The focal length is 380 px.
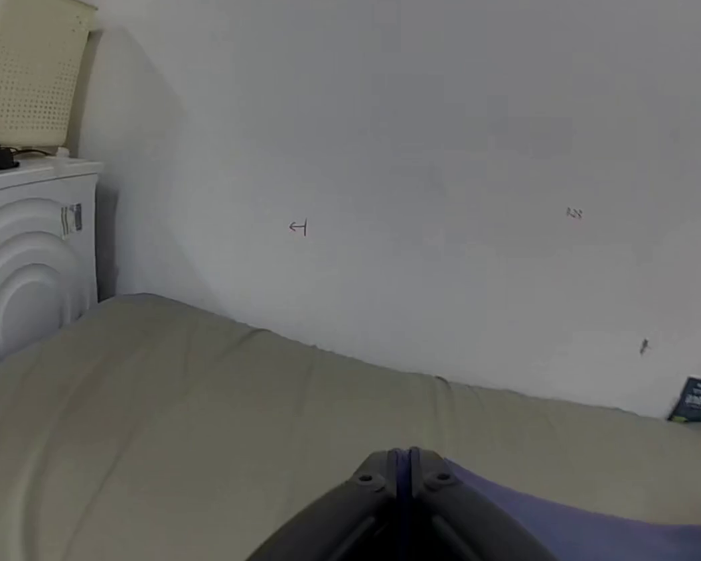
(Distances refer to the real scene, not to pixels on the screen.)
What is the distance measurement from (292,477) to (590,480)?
0.550 metres

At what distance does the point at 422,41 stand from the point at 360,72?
0.527ft

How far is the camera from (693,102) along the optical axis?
2.033ft

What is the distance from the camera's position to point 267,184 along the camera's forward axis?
0.931 metres

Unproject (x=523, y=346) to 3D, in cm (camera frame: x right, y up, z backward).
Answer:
(43.9, -17.0, -89.0)

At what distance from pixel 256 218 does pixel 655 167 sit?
1021 millimetres

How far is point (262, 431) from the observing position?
600mm

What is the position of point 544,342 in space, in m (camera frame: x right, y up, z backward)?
(0.492, -0.158, -0.875)

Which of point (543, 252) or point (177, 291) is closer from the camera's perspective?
point (543, 252)

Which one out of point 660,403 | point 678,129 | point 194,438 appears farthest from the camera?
point 660,403

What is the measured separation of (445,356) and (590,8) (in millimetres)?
966

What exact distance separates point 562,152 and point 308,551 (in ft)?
3.003

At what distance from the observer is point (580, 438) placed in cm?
70.1

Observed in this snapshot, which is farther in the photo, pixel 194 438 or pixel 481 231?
pixel 481 231

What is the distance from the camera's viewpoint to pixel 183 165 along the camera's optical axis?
97.2 cm

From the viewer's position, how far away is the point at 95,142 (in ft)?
3.357

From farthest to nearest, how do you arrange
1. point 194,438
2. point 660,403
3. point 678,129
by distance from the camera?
point 660,403, point 678,129, point 194,438

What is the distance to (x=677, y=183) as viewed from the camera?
2.263ft

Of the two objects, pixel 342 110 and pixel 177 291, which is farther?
pixel 177 291

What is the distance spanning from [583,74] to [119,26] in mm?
1342

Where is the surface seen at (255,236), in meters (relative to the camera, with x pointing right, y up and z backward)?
(-0.249, 0.113, -0.975)

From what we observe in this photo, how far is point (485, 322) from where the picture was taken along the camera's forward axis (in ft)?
2.941

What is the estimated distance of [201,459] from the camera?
51.2 centimetres
